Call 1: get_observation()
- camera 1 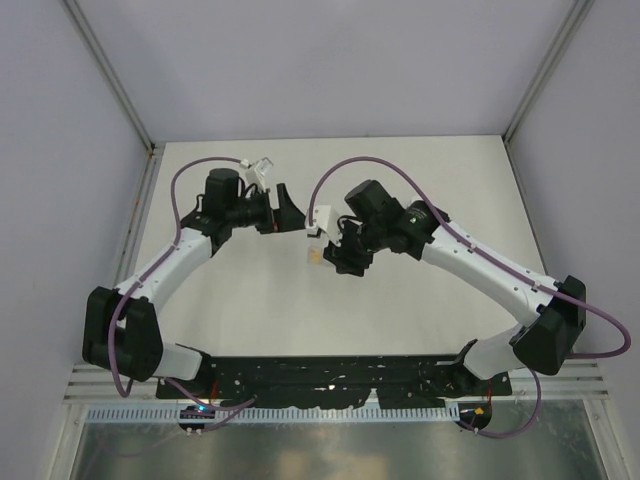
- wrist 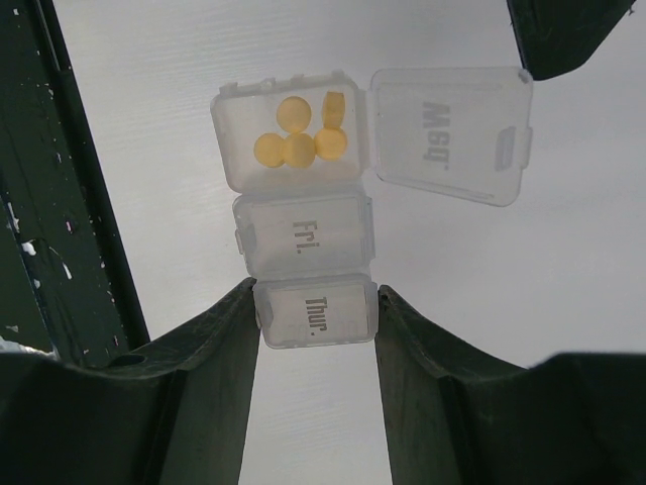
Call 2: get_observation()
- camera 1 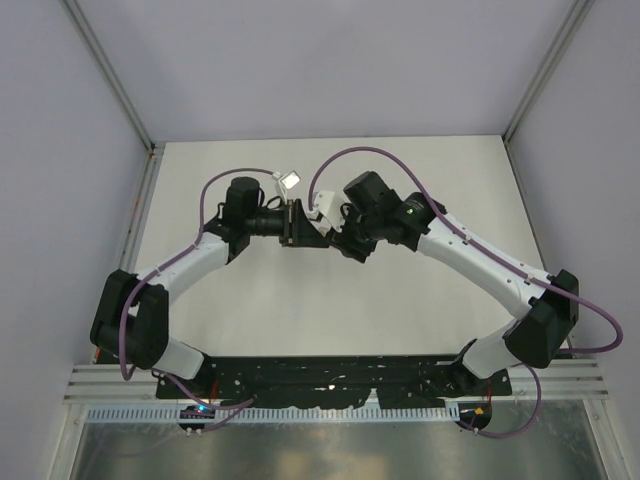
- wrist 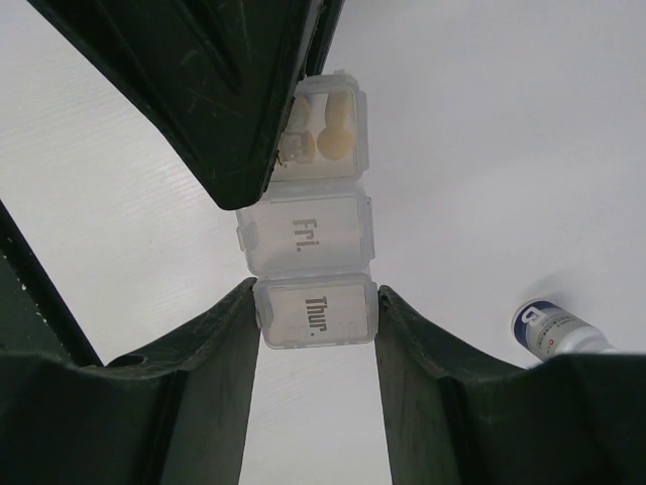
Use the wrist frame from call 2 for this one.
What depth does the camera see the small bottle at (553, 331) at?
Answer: 33.7 centimeters
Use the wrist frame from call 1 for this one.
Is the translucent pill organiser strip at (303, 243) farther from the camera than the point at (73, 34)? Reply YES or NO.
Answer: NO
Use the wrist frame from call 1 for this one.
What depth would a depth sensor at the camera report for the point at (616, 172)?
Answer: 33.2 centimeters
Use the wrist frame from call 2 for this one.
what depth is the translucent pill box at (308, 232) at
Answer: 11.5 centimeters
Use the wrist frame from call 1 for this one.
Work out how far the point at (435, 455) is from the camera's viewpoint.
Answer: 6.9 centimeters
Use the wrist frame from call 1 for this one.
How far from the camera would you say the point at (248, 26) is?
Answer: 29.5 centimeters
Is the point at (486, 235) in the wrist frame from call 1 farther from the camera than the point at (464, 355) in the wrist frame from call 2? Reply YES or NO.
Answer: YES
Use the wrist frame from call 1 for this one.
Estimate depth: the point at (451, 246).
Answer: 33.7 centimeters
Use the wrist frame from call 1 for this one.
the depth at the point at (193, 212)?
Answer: 31.9 centimeters
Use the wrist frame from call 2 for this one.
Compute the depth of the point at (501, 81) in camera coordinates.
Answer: 32.1 centimeters
